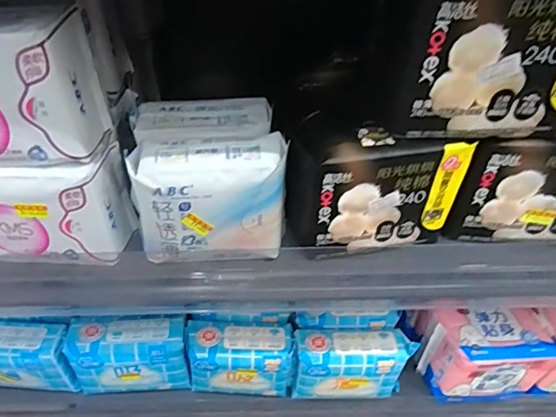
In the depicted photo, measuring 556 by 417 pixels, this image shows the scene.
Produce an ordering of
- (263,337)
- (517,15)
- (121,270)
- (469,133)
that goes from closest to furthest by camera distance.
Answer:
(517,15), (469,133), (121,270), (263,337)

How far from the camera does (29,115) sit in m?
0.26

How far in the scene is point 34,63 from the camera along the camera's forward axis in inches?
9.83

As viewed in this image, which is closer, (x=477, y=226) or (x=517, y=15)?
(x=517, y=15)

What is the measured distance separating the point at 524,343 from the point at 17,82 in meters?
0.50

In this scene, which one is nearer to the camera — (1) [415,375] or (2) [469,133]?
(2) [469,133]

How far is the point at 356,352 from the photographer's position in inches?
18.14

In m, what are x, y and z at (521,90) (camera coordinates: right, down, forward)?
(0.138, -0.064, 0.295)

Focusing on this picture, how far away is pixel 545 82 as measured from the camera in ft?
0.96

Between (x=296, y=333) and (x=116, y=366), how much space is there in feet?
0.64

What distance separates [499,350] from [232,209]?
1.083 ft

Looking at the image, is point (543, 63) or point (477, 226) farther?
point (477, 226)

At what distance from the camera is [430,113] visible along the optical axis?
0.30 meters

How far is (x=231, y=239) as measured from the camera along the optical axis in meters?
0.33

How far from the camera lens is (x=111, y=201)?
1.055 feet

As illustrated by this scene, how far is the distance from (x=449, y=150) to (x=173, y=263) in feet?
0.67

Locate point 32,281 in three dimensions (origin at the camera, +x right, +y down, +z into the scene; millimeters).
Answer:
(-193, 57, 335)

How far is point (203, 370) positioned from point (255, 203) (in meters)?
0.24

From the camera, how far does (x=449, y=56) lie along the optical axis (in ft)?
0.92

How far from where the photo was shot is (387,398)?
0.51m

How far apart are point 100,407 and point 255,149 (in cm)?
37.1

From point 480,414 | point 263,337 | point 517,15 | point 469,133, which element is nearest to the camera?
point 517,15

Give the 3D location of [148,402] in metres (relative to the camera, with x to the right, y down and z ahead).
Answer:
(-0.152, 0.227, 0.493)
